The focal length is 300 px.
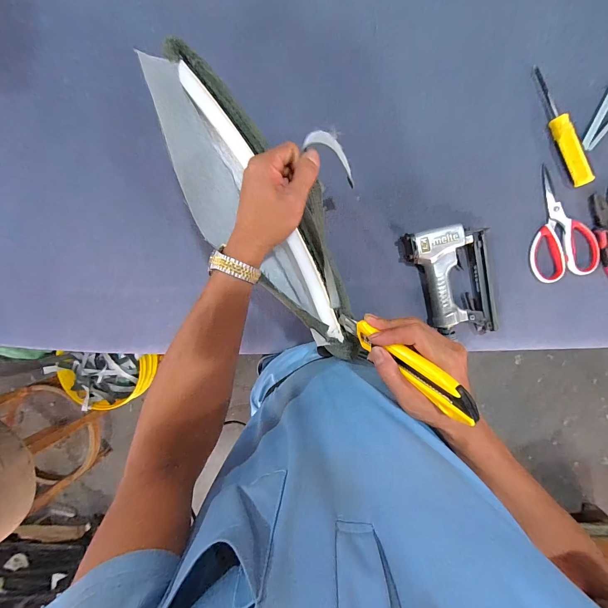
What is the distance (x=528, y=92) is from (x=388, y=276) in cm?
36.8

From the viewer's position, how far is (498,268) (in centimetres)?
52.4

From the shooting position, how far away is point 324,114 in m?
0.510

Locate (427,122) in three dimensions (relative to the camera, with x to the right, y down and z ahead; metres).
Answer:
(0.210, -0.308, 0.508)

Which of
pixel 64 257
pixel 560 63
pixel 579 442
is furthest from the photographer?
pixel 579 442

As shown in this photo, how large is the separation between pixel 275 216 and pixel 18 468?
50.45 inches

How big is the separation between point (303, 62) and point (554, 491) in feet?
5.770

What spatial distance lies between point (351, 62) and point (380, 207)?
9.59 inches

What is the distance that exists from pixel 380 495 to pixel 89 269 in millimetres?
664

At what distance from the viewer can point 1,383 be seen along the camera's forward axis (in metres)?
1.627

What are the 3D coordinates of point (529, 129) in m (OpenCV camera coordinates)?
(0.373, -0.288, 0.494)

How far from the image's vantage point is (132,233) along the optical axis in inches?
23.20

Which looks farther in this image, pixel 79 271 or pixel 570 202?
pixel 79 271

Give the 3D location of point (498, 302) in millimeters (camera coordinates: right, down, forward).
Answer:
(349, -3, 534)

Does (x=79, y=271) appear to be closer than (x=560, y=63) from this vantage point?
No

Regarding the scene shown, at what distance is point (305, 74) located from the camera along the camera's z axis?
508 mm

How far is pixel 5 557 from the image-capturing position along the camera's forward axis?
4.564 feet

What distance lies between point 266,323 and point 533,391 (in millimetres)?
1265

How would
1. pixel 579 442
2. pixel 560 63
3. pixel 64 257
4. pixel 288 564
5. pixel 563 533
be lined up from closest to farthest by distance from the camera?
pixel 288 564 < pixel 563 533 < pixel 560 63 < pixel 64 257 < pixel 579 442

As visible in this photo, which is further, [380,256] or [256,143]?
[380,256]

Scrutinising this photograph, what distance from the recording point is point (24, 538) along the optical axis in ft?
5.075

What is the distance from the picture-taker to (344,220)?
0.543 m

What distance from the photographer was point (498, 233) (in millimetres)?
514
